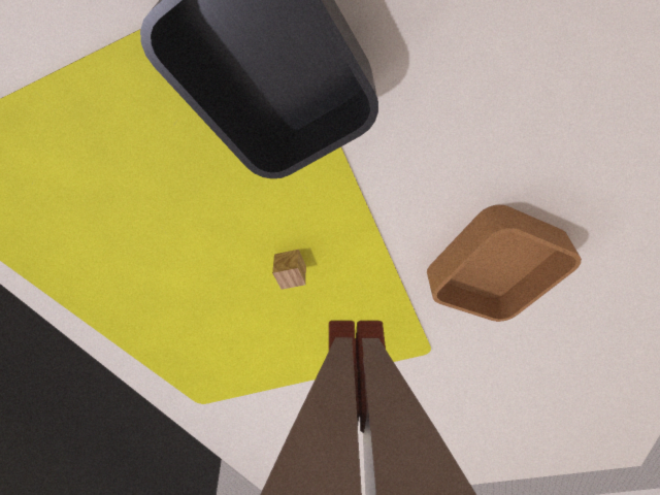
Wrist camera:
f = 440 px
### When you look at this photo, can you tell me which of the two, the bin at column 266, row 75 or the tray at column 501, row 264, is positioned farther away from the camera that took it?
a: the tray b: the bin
a

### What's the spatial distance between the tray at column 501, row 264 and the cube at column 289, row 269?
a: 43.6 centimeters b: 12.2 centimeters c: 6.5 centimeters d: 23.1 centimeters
d

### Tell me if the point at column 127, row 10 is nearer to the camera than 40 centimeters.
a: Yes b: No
a

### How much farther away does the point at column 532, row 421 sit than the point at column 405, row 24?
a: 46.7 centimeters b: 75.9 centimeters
a

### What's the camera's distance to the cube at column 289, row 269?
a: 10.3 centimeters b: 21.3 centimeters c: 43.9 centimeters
c

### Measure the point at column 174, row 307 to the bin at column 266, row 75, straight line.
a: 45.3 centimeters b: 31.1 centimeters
b

